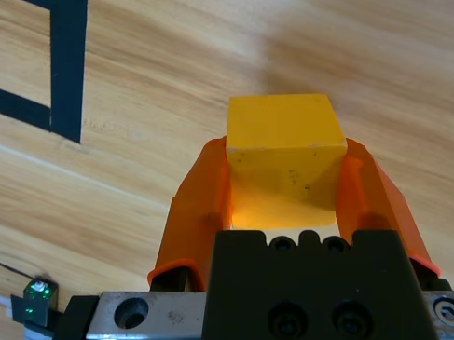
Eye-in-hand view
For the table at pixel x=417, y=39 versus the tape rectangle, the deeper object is the tape rectangle.
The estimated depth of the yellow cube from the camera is 0.12 m.
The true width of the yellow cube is 0.04 m.
